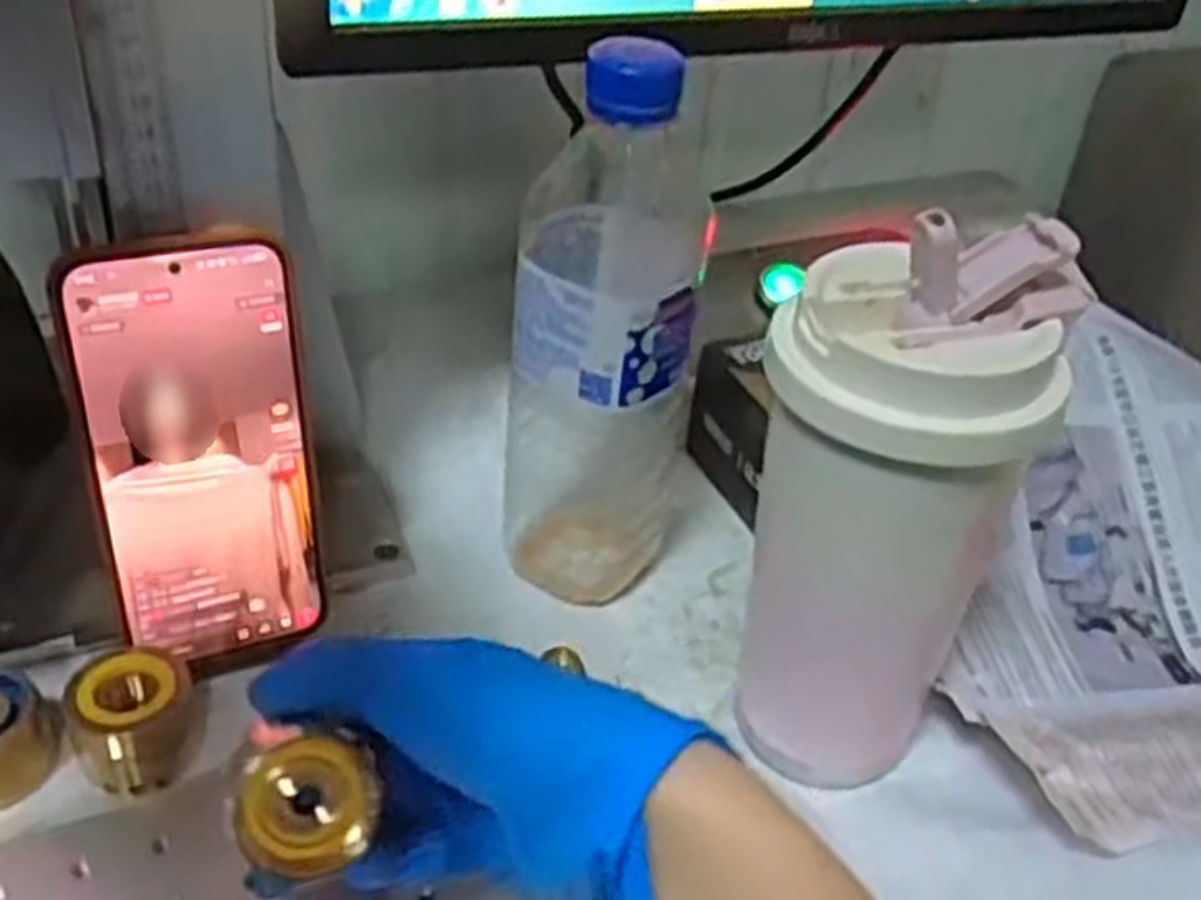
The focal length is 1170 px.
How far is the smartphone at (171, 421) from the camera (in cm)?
41.7
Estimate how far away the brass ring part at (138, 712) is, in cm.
40.5
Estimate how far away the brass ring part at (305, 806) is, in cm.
32.2
